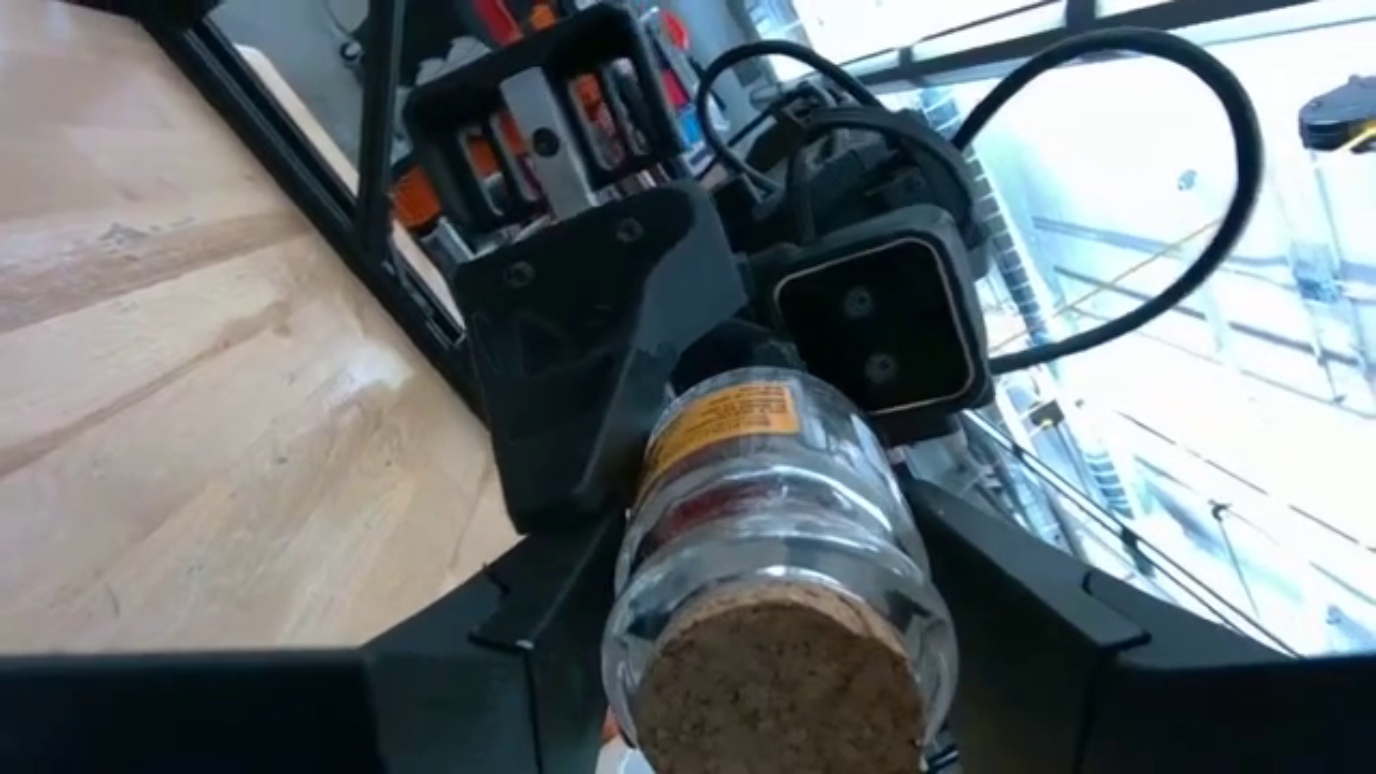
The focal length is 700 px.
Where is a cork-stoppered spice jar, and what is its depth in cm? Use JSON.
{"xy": [781, 641], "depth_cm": 6.3}
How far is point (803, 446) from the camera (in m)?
0.089
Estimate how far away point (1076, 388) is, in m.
4.762
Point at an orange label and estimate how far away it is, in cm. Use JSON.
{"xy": [747, 409], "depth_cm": 9.7}
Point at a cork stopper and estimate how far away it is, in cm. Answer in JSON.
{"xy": [777, 695], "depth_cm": 6.5}
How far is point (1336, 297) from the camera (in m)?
3.075
